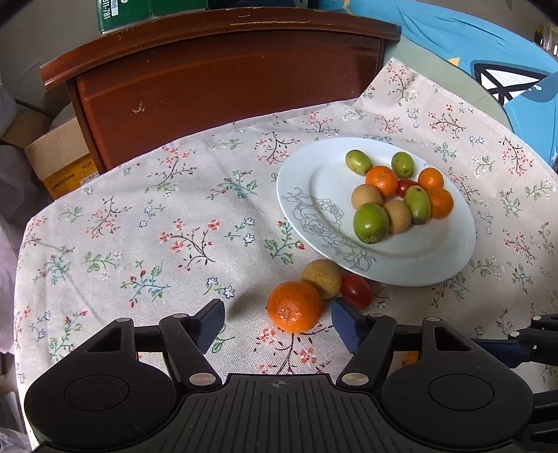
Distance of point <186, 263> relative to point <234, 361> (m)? It's about 0.087 m.
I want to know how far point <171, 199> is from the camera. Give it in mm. Somewhere near 240 mm.
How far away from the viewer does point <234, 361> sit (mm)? Close to 151 mm.
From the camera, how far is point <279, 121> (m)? It's 0.339 m away.
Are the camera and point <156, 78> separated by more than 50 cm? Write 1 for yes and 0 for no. 0
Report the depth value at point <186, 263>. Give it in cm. Estimated at 19.7 cm.
